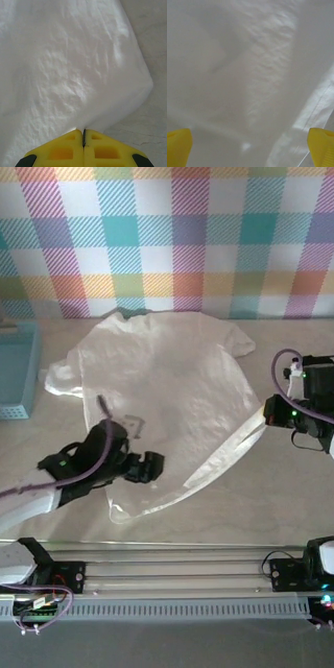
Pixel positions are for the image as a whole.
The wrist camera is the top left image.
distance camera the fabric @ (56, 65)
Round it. 31 cm
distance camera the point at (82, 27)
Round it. 30 cm
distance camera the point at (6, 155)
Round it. 31 cm
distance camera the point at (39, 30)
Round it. 34 cm
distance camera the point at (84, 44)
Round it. 29 cm
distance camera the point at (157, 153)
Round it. 21 cm
